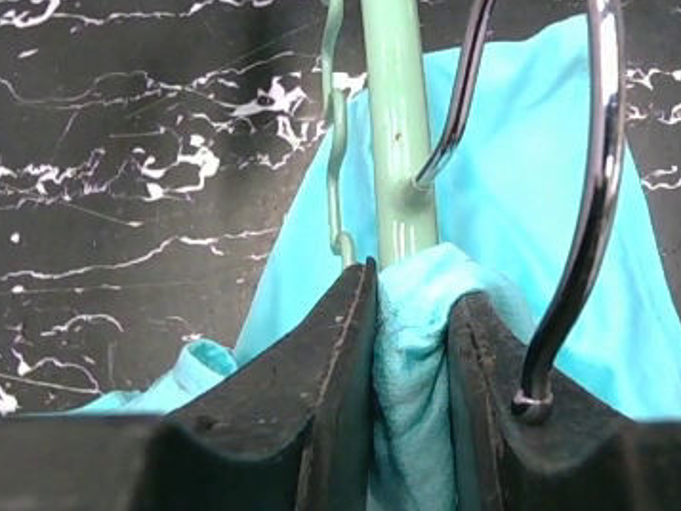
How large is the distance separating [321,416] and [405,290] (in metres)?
0.05

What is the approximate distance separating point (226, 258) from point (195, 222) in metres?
0.03

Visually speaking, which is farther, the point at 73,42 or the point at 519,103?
the point at 73,42

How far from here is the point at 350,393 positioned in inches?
3.52

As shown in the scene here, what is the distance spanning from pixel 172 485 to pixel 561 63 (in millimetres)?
370

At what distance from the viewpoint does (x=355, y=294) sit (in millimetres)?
123

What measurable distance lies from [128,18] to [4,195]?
0.378 ft

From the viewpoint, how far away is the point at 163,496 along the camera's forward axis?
3.5 centimetres

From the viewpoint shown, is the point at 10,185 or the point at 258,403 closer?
the point at 258,403

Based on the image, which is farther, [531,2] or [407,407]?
[531,2]

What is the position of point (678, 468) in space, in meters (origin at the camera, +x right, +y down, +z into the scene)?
(0.015, 0.009, 0.032)

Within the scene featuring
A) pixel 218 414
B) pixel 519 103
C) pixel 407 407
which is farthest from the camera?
pixel 519 103

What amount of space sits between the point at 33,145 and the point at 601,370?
1.014ft

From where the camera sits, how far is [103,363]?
387 millimetres

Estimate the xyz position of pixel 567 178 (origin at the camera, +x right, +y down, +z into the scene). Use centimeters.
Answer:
(10.9, -3.7, 34.9)

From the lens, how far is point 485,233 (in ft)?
1.13

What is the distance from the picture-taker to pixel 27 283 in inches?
15.61

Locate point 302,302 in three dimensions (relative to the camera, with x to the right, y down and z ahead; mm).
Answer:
(-17, 21, 356)

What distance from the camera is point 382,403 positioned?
0.09m

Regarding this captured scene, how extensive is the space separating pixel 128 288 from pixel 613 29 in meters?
0.34

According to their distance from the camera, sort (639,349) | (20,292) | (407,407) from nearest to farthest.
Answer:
(407,407), (639,349), (20,292)

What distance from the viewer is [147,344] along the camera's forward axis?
386 mm

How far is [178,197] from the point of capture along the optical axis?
1.306 feet
